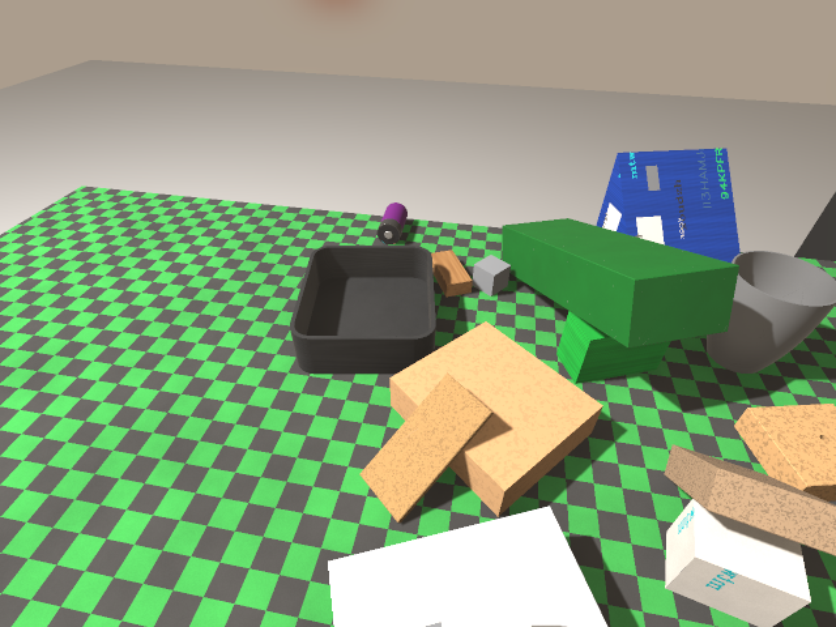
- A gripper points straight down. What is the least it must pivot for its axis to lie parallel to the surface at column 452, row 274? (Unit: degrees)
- 90 degrees
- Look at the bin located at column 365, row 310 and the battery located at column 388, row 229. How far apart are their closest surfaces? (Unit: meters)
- 0.060 m
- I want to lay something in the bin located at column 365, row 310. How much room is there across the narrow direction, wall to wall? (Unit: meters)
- 0.105 m
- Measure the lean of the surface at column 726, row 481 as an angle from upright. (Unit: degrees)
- 46 degrees
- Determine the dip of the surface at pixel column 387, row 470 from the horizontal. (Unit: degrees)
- 32 degrees
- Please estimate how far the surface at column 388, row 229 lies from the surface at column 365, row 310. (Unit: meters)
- 0.118 m
